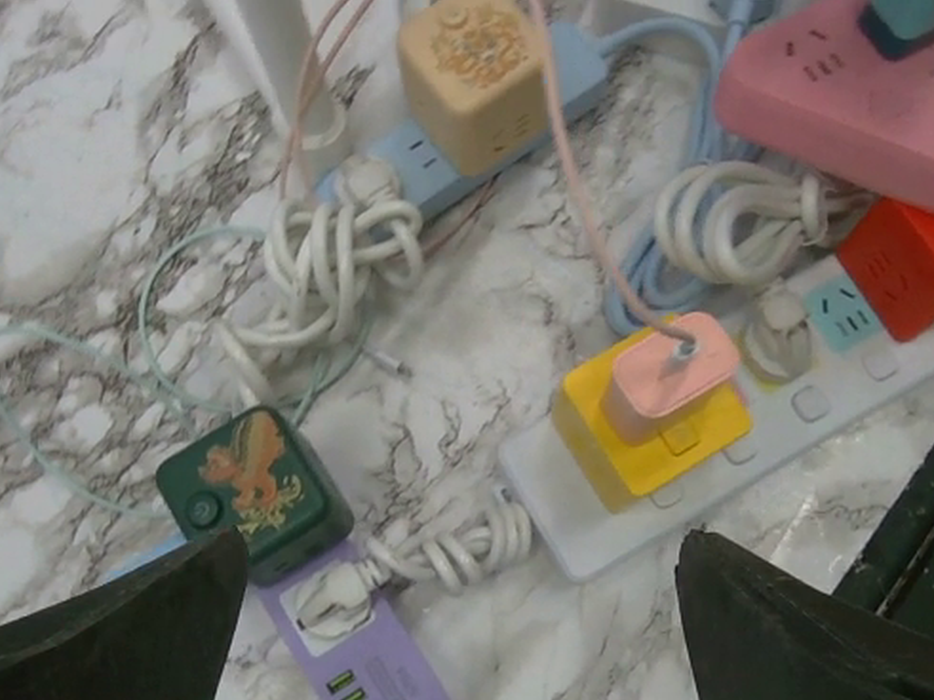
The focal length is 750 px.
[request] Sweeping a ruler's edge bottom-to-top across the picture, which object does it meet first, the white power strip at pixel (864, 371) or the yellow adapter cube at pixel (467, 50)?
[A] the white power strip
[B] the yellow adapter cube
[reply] A
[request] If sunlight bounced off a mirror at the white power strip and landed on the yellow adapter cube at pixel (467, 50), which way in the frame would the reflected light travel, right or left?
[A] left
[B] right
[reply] A
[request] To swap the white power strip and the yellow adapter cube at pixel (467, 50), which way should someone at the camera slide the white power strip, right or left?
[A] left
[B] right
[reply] A
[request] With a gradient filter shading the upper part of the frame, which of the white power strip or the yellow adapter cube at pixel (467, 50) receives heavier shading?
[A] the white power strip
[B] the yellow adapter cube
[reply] B
